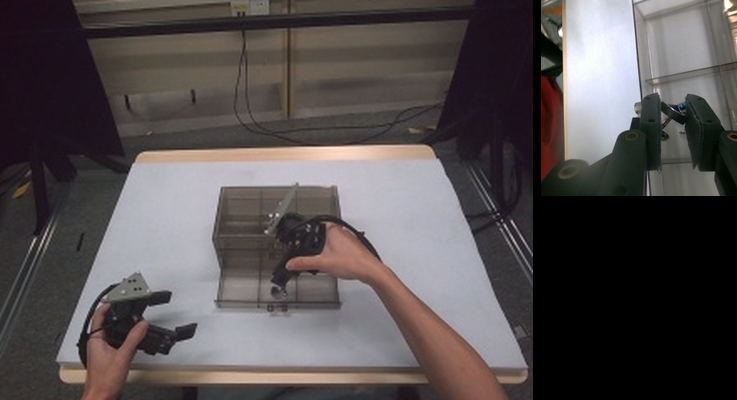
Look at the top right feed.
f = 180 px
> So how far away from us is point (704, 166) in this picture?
~7.5 cm
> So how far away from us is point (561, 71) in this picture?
~46.4 cm
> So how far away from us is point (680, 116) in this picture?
~9.6 cm
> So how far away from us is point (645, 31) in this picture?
~18.7 cm
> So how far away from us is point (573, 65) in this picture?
~21.6 cm
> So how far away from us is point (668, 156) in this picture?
~15.6 cm
